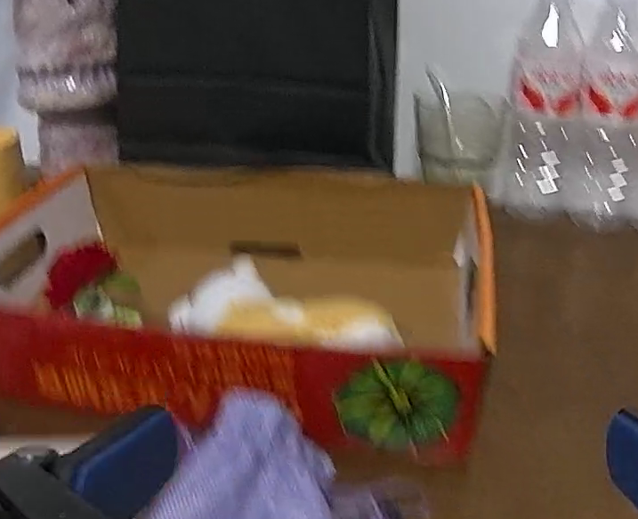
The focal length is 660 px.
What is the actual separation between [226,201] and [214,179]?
2.0 centimetres

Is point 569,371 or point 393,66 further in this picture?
point 393,66

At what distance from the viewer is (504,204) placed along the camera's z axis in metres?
0.609

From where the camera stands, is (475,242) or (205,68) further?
(205,68)

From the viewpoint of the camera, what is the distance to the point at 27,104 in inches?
24.69

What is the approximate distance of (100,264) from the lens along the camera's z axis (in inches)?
15.08

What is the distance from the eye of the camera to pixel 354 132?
54.4 centimetres

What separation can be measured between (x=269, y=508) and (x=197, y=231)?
0.317m

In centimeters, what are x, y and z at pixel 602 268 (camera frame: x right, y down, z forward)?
(23.3, 0.8, 51.0)

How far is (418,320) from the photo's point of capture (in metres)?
0.440

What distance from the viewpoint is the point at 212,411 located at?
0.324m

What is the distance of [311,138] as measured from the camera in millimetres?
560

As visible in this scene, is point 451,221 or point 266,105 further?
point 266,105

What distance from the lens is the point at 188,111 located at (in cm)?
59.0

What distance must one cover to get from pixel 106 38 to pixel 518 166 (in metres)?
0.422

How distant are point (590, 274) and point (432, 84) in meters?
0.247

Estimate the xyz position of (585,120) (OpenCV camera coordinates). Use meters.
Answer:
(0.233, -0.123, 0.540)

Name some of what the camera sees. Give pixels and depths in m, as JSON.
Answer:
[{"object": "purple cloth", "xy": [250, 494], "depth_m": 0.257}]
